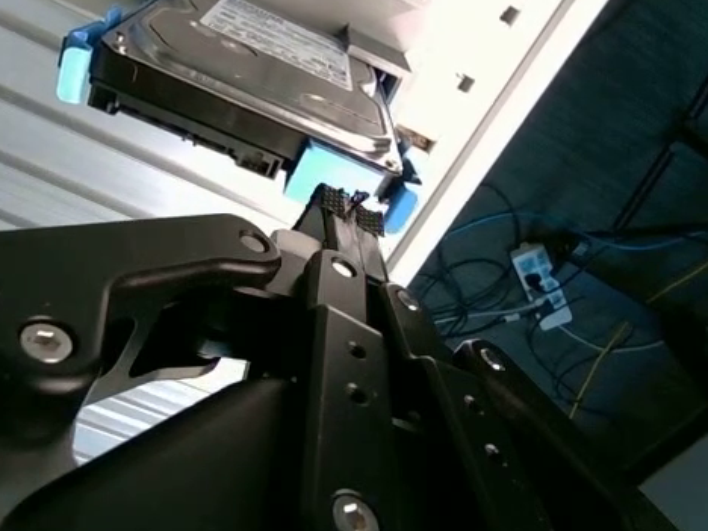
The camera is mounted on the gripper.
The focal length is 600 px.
Q1. What's the 3D distance the spot at pixel column 168, row 0 to the spot at pixel column 362, row 280? Answer in a sentence.
A1. My estimate is 15.9 centimetres.

Q2. Looking at this photo, what's the depth of the spot at pixel column 686, row 456? Answer in a sentence.
A2. I'd estimate 168.1 centimetres.

Q3. The spot at pixel column 418, row 40 or the spot at pixel column 577, row 173, farther from camera? Answer in a sentence.
A3. The spot at pixel column 577, row 173, it's more distant.

Q4. depth of the spot at pixel column 167, row 235
Tell me briefly.
A4. Estimated at 10.0 centimetres.

Q5. Identify whichever of the spot at pixel column 478, row 498 and the spot at pixel column 168, row 0 lies farther from the camera. Tell me briefly.
A5. The spot at pixel column 168, row 0, I'd say.

Q6. Checking: how far is the spot at pixel column 362, row 280 from my camera right now? Tell me briefly.
A6. Around 12.7 centimetres.

Q7. I need the actual distance from the spot at pixel column 418, row 40 to the spot at pixel column 478, row 498, not the on-screen one. Tell me briefly.
A7. Approximately 28.2 centimetres.

Q8. Not the pixel distance, the real one: how far is the spot at pixel column 577, row 173 from the spot at pixel column 686, row 456? Answer in a sentence.
A8. The distance is about 93.4 centimetres.

